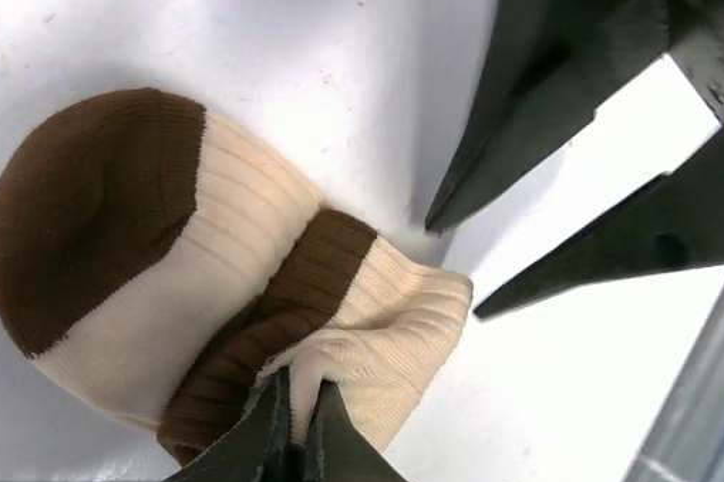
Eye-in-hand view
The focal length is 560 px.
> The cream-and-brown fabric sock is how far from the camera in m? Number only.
0.14
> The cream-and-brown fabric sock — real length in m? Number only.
0.12
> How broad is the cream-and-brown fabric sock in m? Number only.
0.08
